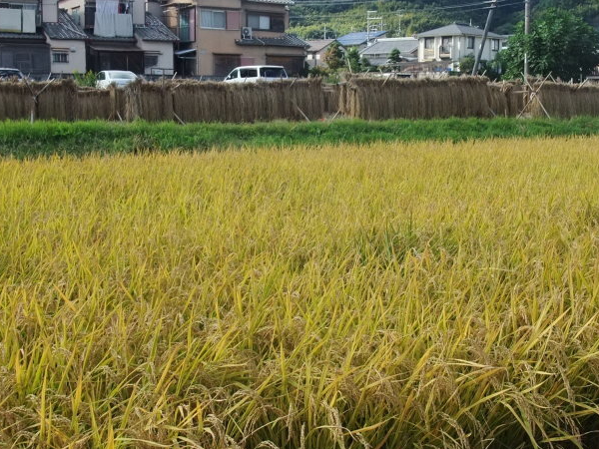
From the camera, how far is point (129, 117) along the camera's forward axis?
13.7 metres

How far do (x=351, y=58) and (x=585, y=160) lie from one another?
112ft

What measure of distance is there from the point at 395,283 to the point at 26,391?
1.47 metres

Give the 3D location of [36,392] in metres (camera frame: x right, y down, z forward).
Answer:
(-0.70, 0.45, 2.09)

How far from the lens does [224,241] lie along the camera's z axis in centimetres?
369

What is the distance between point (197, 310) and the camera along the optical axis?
8.77 feet

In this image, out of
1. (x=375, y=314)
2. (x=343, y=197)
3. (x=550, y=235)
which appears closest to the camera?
(x=375, y=314)

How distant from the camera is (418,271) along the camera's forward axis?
3152mm

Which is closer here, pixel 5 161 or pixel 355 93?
pixel 5 161

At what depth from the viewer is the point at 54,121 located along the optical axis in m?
12.1

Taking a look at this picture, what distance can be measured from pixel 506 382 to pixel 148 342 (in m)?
1.12

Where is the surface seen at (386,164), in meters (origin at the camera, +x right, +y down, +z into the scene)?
(0.85, -0.59, 7.27)

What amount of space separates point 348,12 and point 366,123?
65561mm

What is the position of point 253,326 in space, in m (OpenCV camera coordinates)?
(-0.15, 0.34, 2.52)

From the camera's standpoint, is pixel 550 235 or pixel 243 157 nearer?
pixel 550 235

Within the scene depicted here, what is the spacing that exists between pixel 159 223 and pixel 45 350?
2.01m

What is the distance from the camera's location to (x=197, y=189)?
220 inches

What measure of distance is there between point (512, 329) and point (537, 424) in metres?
0.53

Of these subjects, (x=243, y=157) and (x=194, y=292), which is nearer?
(x=194, y=292)

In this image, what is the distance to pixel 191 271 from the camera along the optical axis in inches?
125

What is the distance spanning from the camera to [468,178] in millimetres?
6302

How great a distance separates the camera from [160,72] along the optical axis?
35921 millimetres

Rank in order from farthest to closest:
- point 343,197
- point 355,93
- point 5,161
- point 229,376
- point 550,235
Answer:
point 355,93 → point 5,161 → point 343,197 → point 550,235 → point 229,376
